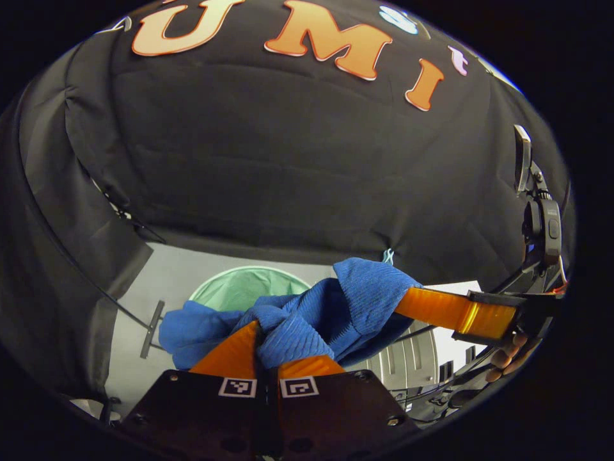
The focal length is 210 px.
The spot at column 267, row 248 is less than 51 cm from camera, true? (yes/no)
no
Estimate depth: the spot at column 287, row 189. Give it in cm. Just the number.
76.4
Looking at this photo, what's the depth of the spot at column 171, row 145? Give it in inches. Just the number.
20.2
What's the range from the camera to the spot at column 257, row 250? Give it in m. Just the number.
1.015
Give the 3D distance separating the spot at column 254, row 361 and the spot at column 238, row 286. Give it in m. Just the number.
0.469
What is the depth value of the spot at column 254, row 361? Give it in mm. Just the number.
88
